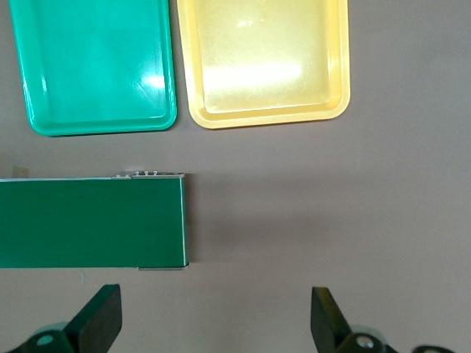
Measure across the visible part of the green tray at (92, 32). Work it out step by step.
True size ≈ 25.2 cm
Opposite edges: (18, 55), (170, 47)
Size in the image = √((170 - 18)² + (55 - 47)²) = 152 px
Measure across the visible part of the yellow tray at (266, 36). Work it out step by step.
True size ≈ 26.6 cm
Opposite edges: (183, 51), (348, 45)
Size in the image = √((348 - 183)² + (51 - 45)²) = 165 px
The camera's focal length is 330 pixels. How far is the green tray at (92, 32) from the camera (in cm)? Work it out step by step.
Depth = focal length × true size / size in the image = 330 × 25.2 / 152 = 54.7 cm
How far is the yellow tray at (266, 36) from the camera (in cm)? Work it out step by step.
Depth = focal length × true size / size in the image = 330 × 26.6 / 165 = 53.2 cm
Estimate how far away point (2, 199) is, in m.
0.519
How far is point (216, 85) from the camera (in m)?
0.552
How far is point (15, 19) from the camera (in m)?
0.524
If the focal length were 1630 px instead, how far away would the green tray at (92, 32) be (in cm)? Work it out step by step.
Depth = focal length × true size / size in the image = 1630 × 25.2 / 152 = 270.2 cm
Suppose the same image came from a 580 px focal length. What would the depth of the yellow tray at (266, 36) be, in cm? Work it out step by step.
Depth = focal length × true size / size in the image = 580 × 26.6 / 165 = 93.5 cm
